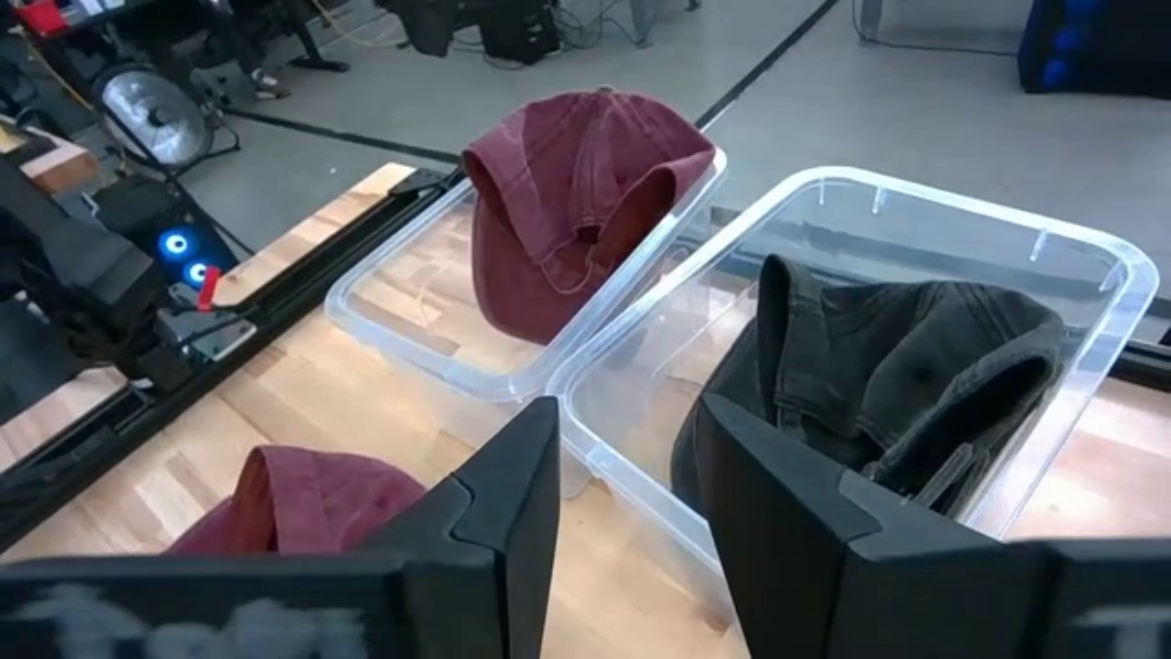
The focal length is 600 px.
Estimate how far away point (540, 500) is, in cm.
7.7
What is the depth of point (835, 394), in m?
0.351
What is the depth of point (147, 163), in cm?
321.6
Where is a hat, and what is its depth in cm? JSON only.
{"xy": [582, 167], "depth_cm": 46.3}
